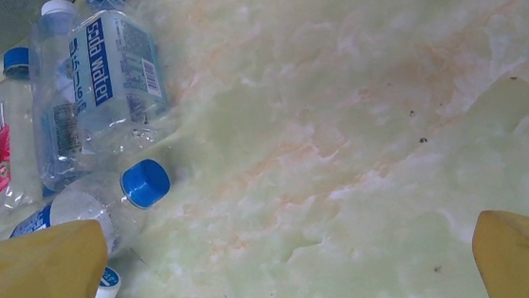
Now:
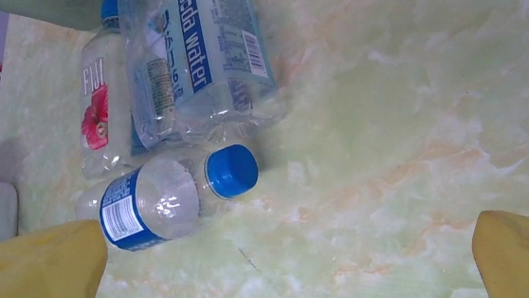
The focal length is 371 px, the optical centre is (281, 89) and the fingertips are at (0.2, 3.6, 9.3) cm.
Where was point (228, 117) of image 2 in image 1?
[125, 125]
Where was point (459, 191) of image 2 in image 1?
[298, 176]
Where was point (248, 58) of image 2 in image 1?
[146, 80]
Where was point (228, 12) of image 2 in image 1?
[131, 43]
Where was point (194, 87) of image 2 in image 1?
[97, 101]
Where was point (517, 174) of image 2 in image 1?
[334, 160]
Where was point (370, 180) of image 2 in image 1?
[238, 176]
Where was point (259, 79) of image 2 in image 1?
[154, 98]
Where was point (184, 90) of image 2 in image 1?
[87, 104]
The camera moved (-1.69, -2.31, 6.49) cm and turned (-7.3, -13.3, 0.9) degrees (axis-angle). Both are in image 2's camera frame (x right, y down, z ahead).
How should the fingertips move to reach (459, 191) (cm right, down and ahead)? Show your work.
In image 1: (298, 176)
Lens distortion: small
With the camera's turn undone = (298, 176) rotated by (7.3, 13.3, -0.9) degrees = (387, 129)
Disparity in x = 387 - 459 = -72 px
Pixels from centre = 387 - 281 = 106 px
Depth = (focal length × move right - pixels from centre × move ahead) / disparity = (371 × (-1.69) - 106 × 6.49) / (-72) = (-626.99 - 687.94) / (-72) = -1314.93 / (-72) = 18.3 cm
Right of the camera = (x - centre x) × depth / focal length = (459 - 281) × 18.3 / 371 = 8.8 cm
Down from the camera = (y - centre y) × depth / focal length = (191 - 89) × 18.3 / 371 = 5.0 cm
From the fingertips = (right, down, depth) - fingertips = (8.8, 5.0, 18.3) - (0.2, 3.6, 9.3) = (8.6, 1.4, 9.0) cm
Between the fingers? no
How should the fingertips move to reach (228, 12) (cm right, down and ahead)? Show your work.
In image 1: (131, 43)
Lens distortion: small
With the camera's turn undone = (131, 43) rotated by (7.3, 13.3, -0.9) degrees = (221, 0)
Disparity in y = 0 - 12 = -12 px
Pixels from centre = 0 - 89 = -89 px
Depth = (focal length × move down - pixels from centre × move ahead) / disparity = (371 × (-2.31) - (-89) × 6.49) / (-12) = (-857.01 - (-577.61)) / (-12) = -279.4 / (-12) = 23.3 cm
Right of the camera = (x - centre x) × depth / focal length = (228 - 281) × 23.3 / 371 = -3.3 cm
Down from the camera = (y - centre y) × depth / focal length = (12 - 89) × 23.3 / 371 = -4.8 cm
From the fingertips = (right, down, depth) - fingertips = (-3.3, -4.8, 23.3) - (0.2, 3.6, 9.3) = (-3.5, -8.4, 14.0) cm
Between the fingers? no
